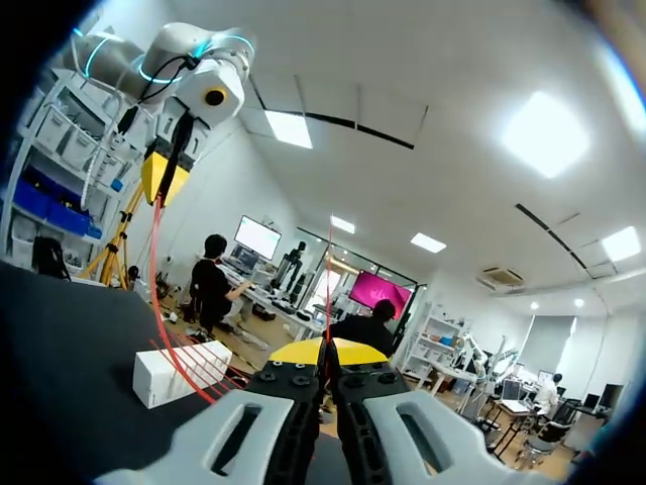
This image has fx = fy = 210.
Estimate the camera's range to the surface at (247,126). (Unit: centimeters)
It's 266.1 centimeters away.
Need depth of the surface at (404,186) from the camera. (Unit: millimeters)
Depth: 2478 millimeters.
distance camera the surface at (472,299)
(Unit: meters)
Roughly 4.068 meters.
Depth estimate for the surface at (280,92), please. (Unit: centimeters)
I'd estimate 176.2 centimeters.
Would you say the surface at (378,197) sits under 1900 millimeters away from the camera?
No.
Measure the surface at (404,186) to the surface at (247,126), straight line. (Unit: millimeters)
Roughly 2406 millimeters in a straight line.
